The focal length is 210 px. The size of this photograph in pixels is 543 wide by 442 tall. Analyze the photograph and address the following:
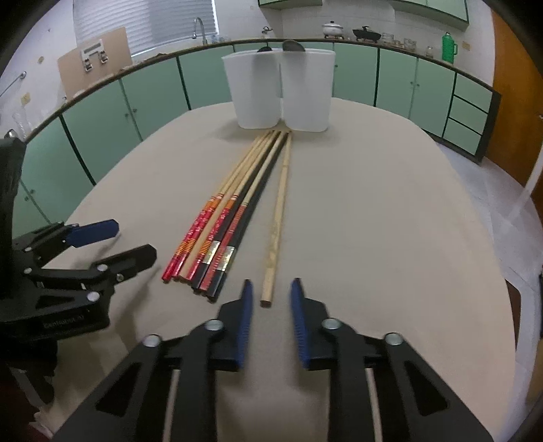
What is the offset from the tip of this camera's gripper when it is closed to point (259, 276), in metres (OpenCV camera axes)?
(-0.009, -0.007, 0.004)

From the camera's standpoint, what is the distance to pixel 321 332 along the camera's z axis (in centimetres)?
7.6

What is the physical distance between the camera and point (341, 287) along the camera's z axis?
12.2 cm

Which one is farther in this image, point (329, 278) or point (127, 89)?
point (127, 89)

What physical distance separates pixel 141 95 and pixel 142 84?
0.076 m

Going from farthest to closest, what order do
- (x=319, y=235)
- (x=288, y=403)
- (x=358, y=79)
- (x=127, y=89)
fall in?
(x=358, y=79) > (x=127, y=89) > (x=319, y=235) > (x=288, y=403)

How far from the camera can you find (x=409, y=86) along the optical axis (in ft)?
3.889

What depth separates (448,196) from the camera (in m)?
0.166

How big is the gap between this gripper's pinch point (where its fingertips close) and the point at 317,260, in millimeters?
35

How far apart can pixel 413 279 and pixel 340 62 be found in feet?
7.324

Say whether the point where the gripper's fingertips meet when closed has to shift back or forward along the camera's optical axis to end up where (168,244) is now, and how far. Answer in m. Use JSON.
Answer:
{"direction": "forward", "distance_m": 0.029}

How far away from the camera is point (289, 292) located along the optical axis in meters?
0.124

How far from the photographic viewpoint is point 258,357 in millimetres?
100

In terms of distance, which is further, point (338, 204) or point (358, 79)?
point (358, 79)

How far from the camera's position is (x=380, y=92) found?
4.700 ft

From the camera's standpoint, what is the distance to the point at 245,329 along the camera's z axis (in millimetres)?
85

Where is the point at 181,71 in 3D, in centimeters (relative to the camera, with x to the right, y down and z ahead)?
(-63.2, -111.9, 103.3)

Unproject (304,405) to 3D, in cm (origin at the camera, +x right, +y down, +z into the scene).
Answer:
(1.7, 8.9, 7.9)

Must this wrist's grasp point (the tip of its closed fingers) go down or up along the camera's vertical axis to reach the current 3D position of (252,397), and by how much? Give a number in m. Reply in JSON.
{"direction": "down", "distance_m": 0.051}

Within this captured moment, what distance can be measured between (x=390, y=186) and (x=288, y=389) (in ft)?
0.633

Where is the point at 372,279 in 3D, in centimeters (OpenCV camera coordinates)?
(6.5, 3.1, 12.2)

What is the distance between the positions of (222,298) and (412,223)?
0.526 ft

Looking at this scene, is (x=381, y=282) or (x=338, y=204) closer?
(x=381, y=282)

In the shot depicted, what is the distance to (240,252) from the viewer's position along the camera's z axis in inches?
5.78

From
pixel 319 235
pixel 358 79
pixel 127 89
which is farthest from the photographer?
pixel 358 79

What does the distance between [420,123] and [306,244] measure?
81.33 inches

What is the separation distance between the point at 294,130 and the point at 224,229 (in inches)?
7.87
